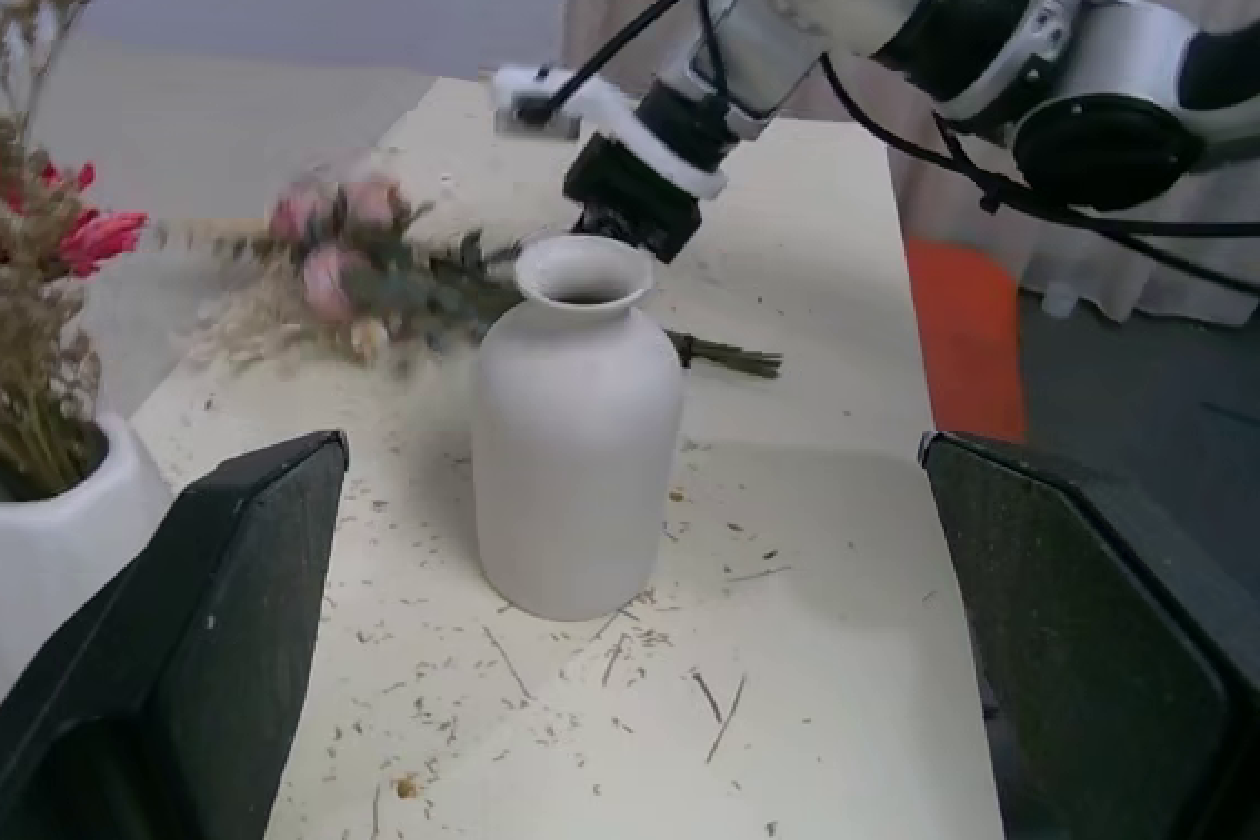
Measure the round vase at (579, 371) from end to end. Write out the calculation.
Physical span: about 14.4 cm
Endpoints: (566, 621), (587, 235)
Span in pixels = sqrt((587 - 566)^2 + (621 - 235)^2) = 387 px
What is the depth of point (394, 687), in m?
0.31
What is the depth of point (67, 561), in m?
0.20
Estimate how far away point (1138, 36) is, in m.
0.33
